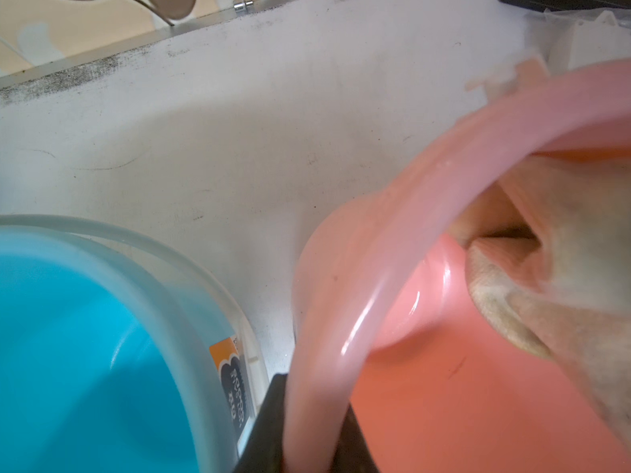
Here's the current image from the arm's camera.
What distance separates the pink bucket at <381, 288> from point <12, 108> (inches)? Reply in plain English. -> From the pink bucket at <381, 288> to point <12, 108> it is 19.9 inches.
Point <355, 135> is how far from point <42, 105> (inches)? Reply in plain English. -> A string stretched from point <42, 105> to point <355, 135> would measure 15.5 inches.
What's the distance to point <90, 35> from the camera position (inches)? Reply in plain English. -> The z-distance from the camera to point <90, 35> is 13.4 inches.
Point <12, 108> or the pink bucket at <381, 288>: which one is nearer the camera? Reply in plain English. -> Between point <12, 108> and the pink bucket at <381, 288>, the one more in the foreground is the pink bucket at <381, 288>.
Point <42, 105> vs point <374, 316>, which is nearer the lens? Reply in plain English. -> The nearer to the camera, of point <42, 105> and point <374, 316>, is point <374, 316>.
